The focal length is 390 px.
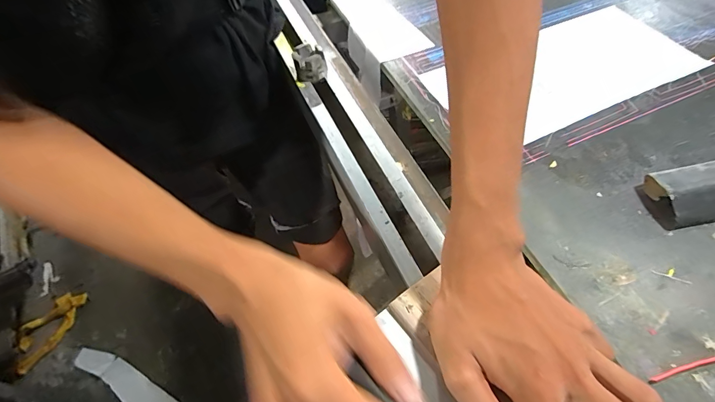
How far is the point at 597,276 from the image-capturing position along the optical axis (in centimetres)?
31.4

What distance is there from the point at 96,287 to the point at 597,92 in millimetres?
1447

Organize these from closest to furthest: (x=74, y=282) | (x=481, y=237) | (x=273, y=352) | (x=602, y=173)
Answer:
(x=273, y=352)
(x=481, y=237)
(x=602, y=173)
(x=74, y=282)

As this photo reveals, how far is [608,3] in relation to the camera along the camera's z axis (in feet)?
1.877

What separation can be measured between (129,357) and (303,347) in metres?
1.157

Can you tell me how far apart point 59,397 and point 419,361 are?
4.279 feet

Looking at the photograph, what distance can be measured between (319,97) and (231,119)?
0.143 metres

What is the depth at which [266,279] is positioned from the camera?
0.242 metres

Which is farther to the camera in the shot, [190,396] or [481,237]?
[190,396]

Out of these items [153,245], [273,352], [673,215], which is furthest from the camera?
[673,215]

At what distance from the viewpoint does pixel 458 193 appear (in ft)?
0.781

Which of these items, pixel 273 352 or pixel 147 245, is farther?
pixel 147 245

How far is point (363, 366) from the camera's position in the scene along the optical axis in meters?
0.225

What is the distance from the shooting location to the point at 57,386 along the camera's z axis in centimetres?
113.5

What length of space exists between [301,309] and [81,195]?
0.181 meters

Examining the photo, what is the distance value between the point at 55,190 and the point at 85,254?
1283 millimetres

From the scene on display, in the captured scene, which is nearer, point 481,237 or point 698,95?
point 481,237

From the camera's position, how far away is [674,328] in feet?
0.922

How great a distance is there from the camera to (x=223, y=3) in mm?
462

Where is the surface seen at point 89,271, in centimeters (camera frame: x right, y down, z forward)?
(-84.9, 23.2, 132.6)

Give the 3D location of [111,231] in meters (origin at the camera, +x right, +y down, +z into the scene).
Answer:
(-0.163, 0.022, 0.277)

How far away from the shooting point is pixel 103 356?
1142 millimetres

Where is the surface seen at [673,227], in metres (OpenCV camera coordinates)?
(0.295, 0.025, 0.329)
